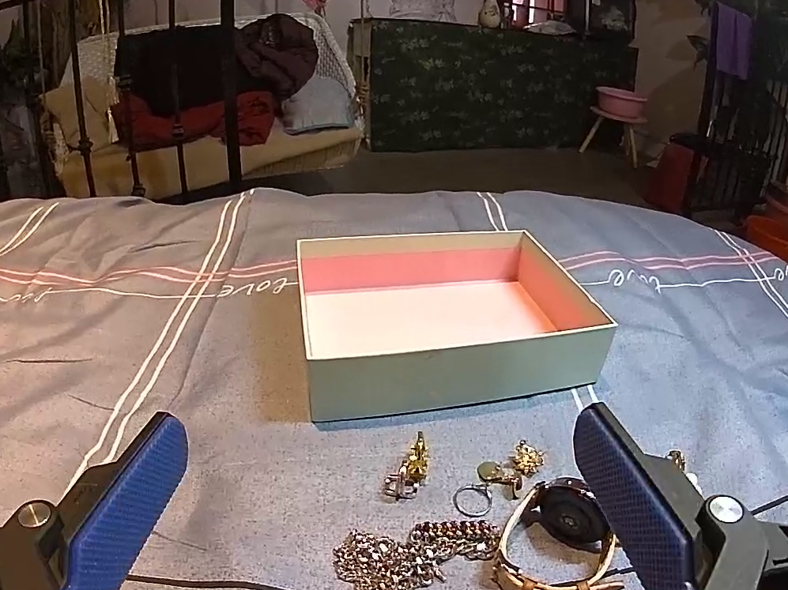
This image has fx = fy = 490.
The real width of the shallow pink-lined box seen at (422, 320) is roughly 215 millimetres.
